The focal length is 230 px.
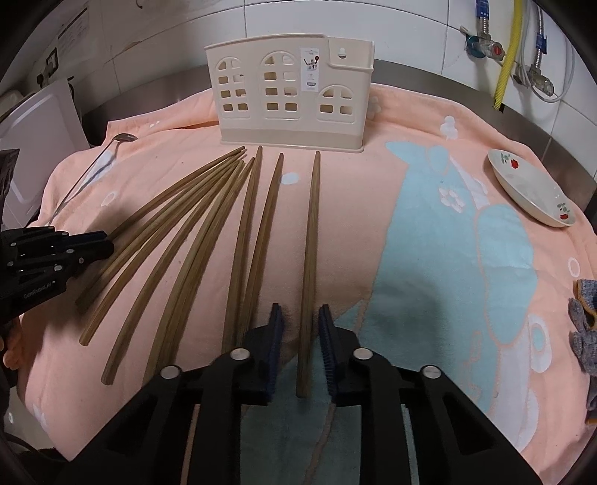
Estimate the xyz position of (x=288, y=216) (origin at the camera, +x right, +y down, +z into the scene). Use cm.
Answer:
(-0.7, -2.9, 17.8)

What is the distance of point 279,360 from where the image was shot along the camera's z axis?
11.1cm

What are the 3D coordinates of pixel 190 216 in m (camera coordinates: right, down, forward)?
(-0.090, -0.031, 0.176)

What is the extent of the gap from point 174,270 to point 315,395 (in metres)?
0.124

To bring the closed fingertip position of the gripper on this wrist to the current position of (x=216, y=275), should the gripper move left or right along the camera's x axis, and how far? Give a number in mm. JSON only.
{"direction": "left", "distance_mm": 55}

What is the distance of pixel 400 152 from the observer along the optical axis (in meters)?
0.258

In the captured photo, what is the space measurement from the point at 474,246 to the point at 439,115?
259mm

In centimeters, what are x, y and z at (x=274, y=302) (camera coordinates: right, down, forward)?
(-1.4, 2.8, 13.3)

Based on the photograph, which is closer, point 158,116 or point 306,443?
point 306,443

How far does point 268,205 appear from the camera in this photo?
18.3 cm

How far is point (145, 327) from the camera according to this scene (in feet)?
0.391

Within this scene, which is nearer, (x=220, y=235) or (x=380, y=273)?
(x=380, y=273)

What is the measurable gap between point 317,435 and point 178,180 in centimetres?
26.0

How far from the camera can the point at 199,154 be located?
0.257 meters

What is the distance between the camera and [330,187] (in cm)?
20.4

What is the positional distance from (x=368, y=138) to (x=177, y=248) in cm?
27.4

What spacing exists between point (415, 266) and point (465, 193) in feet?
0.489

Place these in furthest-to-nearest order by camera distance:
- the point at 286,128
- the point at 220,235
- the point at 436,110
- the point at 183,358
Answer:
the point at 436,110
the point at 286,128
the point at 220,235
the point at 183,358

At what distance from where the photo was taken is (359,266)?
0.486 feet

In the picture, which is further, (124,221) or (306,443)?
(124,221)

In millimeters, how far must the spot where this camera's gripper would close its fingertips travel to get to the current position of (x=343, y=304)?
27

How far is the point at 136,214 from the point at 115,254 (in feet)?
0.156

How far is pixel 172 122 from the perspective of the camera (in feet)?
1.025

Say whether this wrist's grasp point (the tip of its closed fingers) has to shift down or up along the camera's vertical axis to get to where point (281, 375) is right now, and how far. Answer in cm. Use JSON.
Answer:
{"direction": "down", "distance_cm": 2.6}

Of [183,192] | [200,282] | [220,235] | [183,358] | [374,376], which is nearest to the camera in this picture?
[374,376]

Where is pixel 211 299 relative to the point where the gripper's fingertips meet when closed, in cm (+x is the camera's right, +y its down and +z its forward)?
(-5.4, -0.8, 0.5)

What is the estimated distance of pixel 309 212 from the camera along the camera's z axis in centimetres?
18.0
